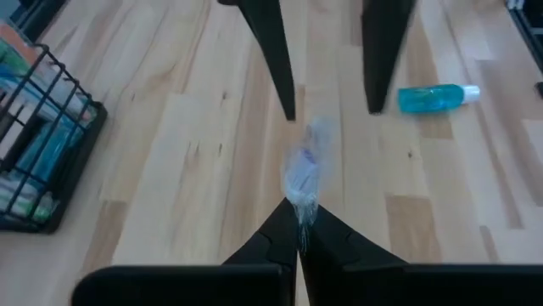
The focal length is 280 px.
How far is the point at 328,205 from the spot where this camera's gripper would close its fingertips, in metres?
0.181

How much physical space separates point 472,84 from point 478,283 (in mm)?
415

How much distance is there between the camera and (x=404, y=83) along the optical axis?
1.184 ft

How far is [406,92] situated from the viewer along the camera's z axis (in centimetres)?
33.1

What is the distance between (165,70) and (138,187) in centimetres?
17.2

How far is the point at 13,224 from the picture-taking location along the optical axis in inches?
9.39

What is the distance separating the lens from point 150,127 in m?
0.330

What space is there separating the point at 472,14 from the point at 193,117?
45.9 centimetres

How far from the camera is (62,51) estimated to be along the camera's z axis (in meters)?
0.396

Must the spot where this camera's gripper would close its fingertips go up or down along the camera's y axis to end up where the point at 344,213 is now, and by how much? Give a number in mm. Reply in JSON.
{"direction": "down", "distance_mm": 40}

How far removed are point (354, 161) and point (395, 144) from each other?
56mm

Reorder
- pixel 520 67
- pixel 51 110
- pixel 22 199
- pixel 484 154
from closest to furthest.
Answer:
pixel 22 199, pixel 51 110, pixel 484 154, pixel 520 67

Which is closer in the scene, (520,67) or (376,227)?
(376,227)

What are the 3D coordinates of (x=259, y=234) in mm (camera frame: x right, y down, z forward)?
(-4, 21, 72)

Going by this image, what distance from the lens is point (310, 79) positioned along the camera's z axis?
366 mm

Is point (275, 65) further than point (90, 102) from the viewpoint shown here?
No

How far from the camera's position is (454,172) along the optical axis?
298mm

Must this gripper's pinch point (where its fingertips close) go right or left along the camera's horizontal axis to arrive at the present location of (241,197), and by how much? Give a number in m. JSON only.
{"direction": "left", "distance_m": 0.043}

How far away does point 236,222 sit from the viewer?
274 mm

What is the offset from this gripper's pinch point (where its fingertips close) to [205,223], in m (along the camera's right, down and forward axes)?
(-0.077, 0.049, 0.164)

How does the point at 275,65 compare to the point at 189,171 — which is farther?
the point at 189,171

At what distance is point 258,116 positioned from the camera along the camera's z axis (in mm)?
337

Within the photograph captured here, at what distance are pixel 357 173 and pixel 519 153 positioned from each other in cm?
19.0

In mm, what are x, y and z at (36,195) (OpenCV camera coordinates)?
(-220, 37, 253)

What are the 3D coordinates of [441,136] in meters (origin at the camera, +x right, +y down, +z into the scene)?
(0.198, -0.022, 0.321)

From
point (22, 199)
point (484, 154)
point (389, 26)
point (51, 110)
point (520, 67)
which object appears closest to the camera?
point (389, 26)

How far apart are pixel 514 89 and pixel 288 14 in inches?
12.98
